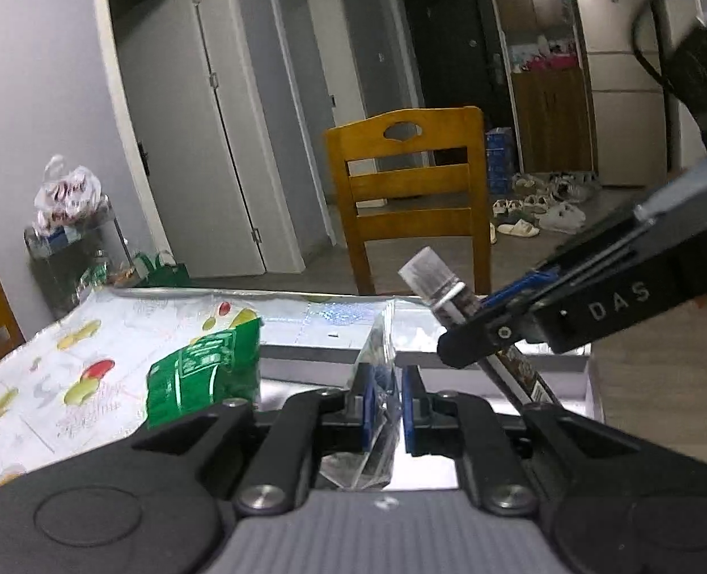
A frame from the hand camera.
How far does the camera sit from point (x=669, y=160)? Approximately 92.6 inches.
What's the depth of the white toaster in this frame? I can't answer that: there isn't a white toaster in the photo.
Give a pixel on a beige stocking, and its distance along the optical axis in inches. There isn't a beige stocking in this view.
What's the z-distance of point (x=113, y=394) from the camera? Approximately 15.7 inches.
